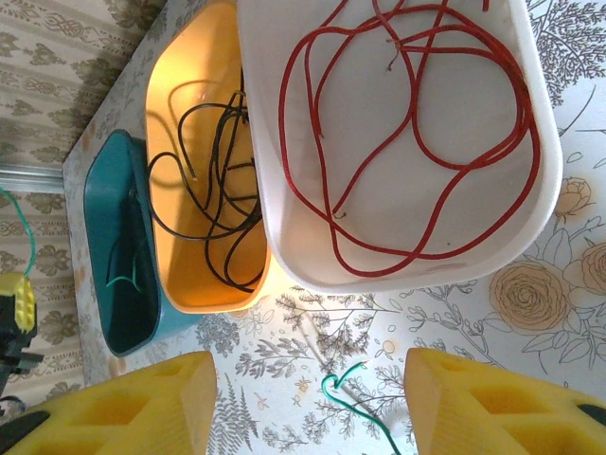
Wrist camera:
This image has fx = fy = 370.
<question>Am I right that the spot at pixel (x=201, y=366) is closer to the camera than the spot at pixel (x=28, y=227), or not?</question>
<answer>Yes</answer>
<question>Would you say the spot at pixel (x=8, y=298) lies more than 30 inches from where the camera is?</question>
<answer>No</answer>
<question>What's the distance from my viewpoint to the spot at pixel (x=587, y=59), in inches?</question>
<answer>Around 7.2 inches</answer>
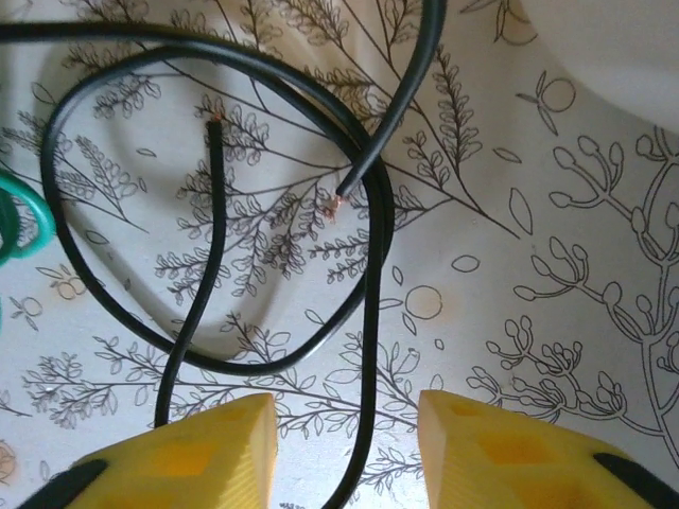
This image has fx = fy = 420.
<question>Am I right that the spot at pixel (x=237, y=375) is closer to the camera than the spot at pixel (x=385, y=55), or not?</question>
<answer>No</answer>
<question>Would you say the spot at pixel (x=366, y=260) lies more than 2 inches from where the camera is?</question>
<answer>Yes</answer>
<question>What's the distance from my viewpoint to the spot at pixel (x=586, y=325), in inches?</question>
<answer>Around 3.9 inches</answer>
